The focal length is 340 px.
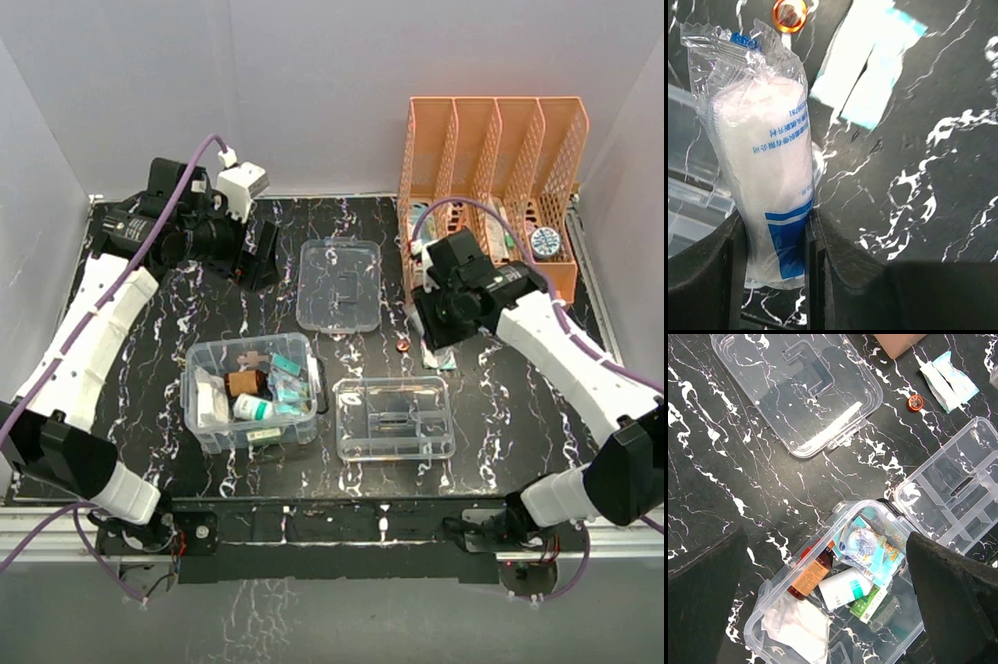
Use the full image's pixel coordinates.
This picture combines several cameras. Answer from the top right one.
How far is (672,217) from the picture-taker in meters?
0.300

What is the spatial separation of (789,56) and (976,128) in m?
0.234

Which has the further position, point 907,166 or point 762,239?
point 907,166

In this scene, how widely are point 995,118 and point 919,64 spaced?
8.3cm

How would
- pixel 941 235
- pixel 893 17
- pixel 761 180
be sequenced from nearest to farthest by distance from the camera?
pixel 761 180, pixel 893 17, pixel 941 235

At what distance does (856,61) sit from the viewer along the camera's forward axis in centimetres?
26.2

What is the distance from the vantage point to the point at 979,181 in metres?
0.319

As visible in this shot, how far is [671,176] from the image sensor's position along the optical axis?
28.8 centimetres

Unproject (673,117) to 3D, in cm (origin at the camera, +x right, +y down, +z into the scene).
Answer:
(-13.3, -4.0, 26.9)

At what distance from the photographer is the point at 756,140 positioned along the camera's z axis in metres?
0.098

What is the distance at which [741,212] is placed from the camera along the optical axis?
119 mm

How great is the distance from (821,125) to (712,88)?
185 mm

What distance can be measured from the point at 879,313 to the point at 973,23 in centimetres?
27.7

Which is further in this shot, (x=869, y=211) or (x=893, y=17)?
(x=869, y=211)

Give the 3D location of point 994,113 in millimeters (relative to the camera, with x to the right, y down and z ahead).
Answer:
(134, -42, 296)

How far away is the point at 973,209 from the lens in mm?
330

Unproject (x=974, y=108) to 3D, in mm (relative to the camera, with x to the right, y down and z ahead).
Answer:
(116, -46, 292)

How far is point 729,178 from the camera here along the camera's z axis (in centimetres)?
11.1

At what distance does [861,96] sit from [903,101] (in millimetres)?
37

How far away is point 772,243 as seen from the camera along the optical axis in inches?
4.86

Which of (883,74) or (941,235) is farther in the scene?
(941,235)

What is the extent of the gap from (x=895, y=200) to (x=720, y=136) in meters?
0.240

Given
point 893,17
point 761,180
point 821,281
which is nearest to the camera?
point 821,281
